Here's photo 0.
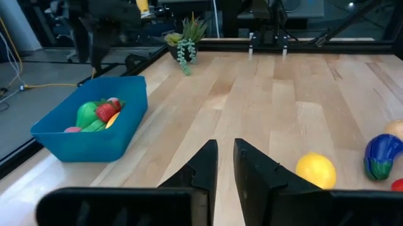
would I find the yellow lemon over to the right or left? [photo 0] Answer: Right.
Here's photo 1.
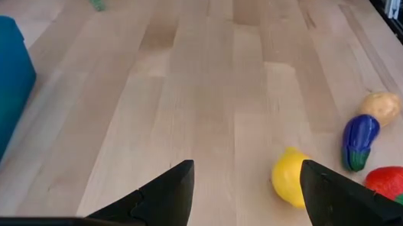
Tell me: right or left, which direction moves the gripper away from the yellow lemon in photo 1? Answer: Left.
